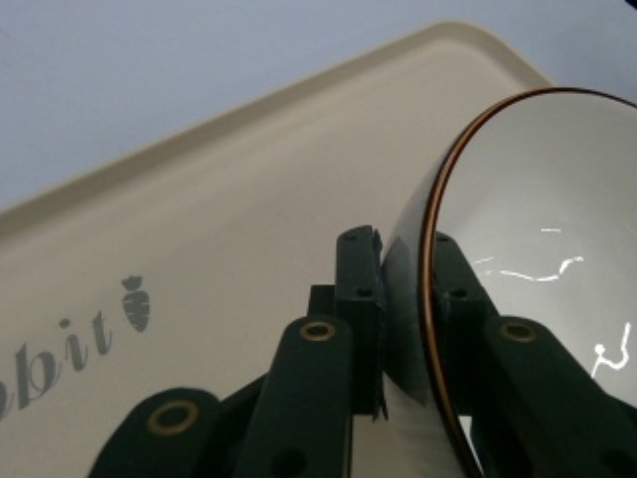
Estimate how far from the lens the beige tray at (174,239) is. 16.5 cm
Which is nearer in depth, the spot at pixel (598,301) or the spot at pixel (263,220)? the spot at pixel (598,301)
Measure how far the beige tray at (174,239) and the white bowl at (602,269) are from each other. 14.2 cm
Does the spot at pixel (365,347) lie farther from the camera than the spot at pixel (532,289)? no
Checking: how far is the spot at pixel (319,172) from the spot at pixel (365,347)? 13.6 cm
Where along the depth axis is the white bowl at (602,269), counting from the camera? 11.4 cm
